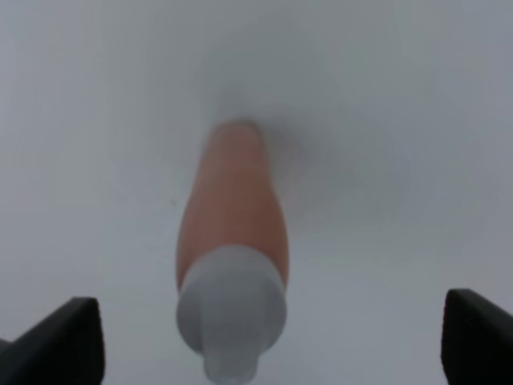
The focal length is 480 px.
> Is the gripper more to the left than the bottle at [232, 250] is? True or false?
false
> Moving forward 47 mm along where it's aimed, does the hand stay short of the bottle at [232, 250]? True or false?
false
